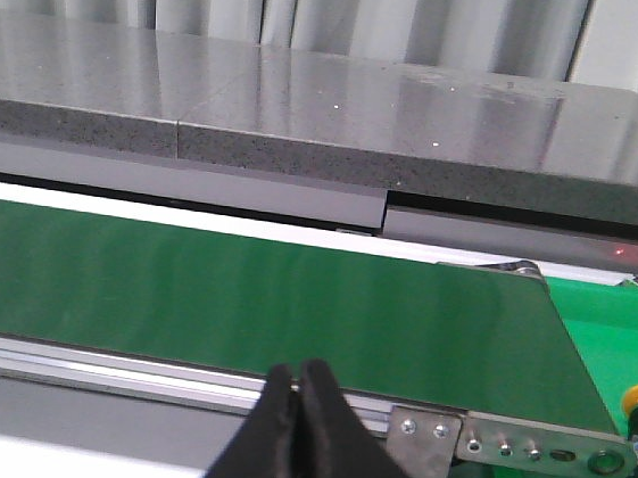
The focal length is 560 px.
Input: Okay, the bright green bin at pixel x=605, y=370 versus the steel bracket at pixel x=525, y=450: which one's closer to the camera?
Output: steel bracket
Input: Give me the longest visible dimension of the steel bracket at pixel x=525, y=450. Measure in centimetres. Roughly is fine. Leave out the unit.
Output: 8
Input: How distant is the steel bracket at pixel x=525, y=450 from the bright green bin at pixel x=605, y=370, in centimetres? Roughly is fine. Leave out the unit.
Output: 20
